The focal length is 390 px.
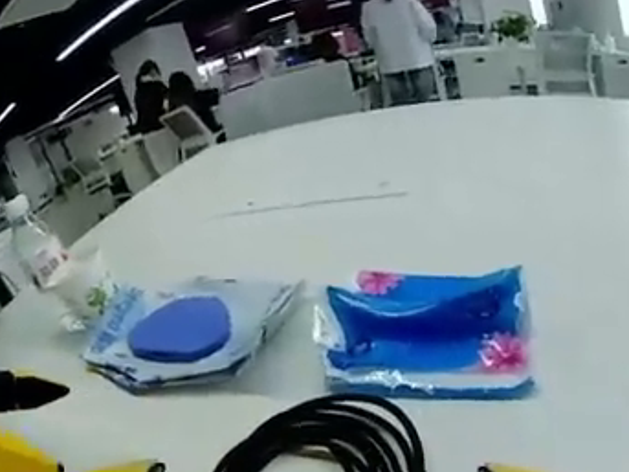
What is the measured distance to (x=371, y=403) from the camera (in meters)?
0.20

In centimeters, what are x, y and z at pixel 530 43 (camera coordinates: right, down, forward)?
(162.9, -156.5, 238.4)

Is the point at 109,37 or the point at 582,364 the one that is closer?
the point at 582,364

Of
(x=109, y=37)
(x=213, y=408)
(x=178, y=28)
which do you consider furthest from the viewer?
(x=178, y=28)

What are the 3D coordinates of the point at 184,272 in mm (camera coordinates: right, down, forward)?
(-154, 40, 437)

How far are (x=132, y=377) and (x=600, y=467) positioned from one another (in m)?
0.33

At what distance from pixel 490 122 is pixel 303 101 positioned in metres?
0.66

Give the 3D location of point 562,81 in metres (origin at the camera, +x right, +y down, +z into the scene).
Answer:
(1.858, -1.268, 2.358)

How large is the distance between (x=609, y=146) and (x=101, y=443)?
28.50 inches

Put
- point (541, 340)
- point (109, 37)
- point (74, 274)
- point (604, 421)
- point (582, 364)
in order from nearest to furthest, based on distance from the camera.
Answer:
point (604, 421) → point (582, 364) → point (541, 340) → point (74, 274) → point (109, 37)

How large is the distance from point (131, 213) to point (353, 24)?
2.89 m

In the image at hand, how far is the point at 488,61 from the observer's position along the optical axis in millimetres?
2576

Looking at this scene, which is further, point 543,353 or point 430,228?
point 430,228

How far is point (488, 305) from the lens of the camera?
0.21 metres

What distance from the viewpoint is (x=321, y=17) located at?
3.01 meters

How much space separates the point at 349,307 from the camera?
0.812 ft

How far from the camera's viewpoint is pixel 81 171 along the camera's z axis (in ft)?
15.24

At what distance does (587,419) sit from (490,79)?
307.5cm

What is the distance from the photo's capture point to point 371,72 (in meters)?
2.92

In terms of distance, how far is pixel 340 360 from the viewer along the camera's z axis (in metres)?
0.23

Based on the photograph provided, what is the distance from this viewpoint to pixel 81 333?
38.6cm

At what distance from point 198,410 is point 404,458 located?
0.14 meters
